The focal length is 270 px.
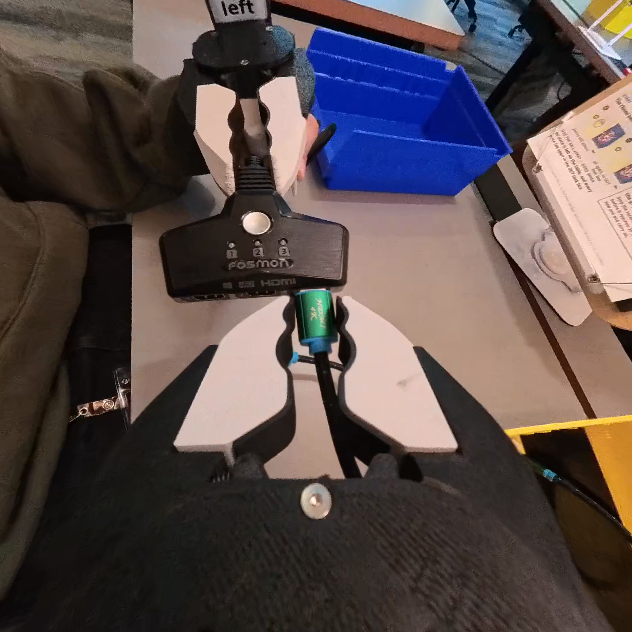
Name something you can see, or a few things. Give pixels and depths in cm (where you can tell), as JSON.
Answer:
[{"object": "stand", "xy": [581, 188], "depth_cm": 37.2}, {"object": "black HDMI switch", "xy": [253, 252], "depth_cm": 13.3}, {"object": "grey table", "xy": [427, 273], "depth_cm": 41.1}, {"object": "green HDMI plug", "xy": [314, 317], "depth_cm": 12.7}, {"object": "blue bin", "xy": [403, 137]}]

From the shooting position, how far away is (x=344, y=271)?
13.8cm

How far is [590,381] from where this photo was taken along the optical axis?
1.389 ft

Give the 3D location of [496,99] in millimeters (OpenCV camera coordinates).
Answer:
(1370, -1642, 2012)

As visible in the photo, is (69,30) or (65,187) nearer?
(65,187)

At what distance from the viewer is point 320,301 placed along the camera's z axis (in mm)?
131

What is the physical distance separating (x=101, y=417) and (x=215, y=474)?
10.68 inches

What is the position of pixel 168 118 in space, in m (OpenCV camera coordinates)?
(-0.134, -0.180, 0.242)

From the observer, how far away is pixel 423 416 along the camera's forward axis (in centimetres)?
7.0

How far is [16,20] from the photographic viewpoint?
4.136ft

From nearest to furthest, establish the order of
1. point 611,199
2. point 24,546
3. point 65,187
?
1. point 24,546
2. point 65,187
3. point 611,199

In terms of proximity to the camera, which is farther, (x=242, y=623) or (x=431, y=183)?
(x=431, y=183)

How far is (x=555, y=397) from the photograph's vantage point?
0.39 metres

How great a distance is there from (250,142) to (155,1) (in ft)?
1.74

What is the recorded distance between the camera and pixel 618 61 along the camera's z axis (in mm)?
1238

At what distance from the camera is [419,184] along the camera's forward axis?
446 mm

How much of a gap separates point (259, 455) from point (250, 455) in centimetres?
1.1

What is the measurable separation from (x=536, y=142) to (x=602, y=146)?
0.265 feet
